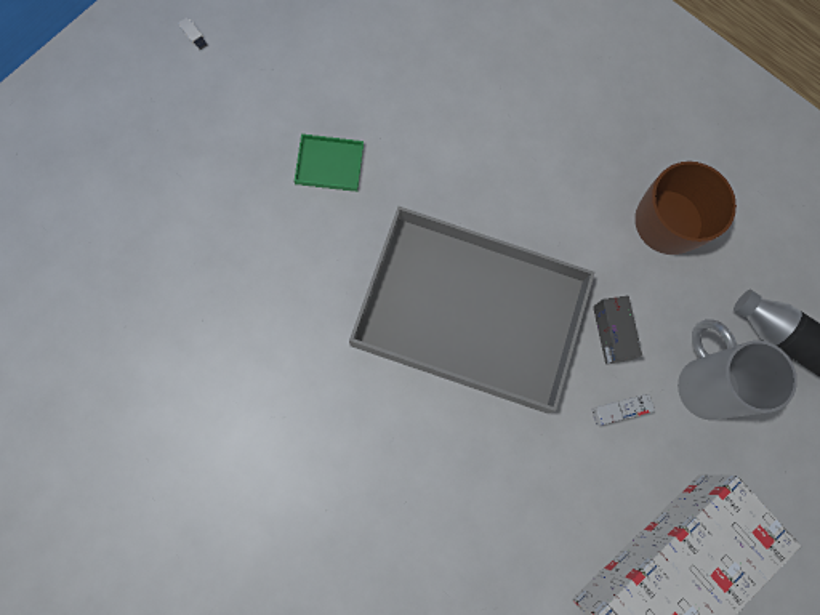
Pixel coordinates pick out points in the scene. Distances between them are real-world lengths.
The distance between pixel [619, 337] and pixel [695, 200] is 8.3 inches.
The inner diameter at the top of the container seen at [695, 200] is 3.5 inches.
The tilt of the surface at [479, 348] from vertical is 90°.
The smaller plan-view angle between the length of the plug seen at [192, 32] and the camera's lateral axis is 52°.
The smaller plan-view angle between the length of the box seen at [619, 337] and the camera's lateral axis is 81°.
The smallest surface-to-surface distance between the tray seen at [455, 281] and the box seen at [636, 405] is 1.8 inches.
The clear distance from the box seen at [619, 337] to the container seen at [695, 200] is 3.0 inches.
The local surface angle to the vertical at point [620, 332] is 88°.
